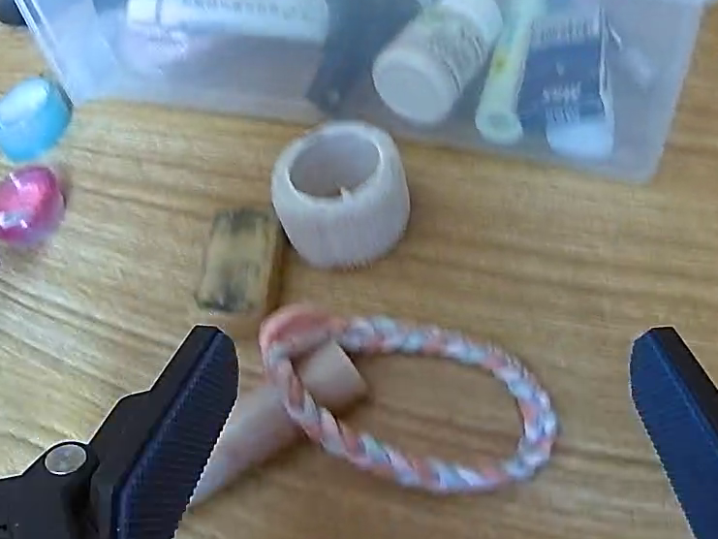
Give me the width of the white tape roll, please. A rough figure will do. 4 cm.
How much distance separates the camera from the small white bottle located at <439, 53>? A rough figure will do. 17 cm.
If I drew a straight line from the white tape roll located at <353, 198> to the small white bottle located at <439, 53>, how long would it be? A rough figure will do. 5 cm.
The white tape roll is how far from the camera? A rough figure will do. 16 cm.
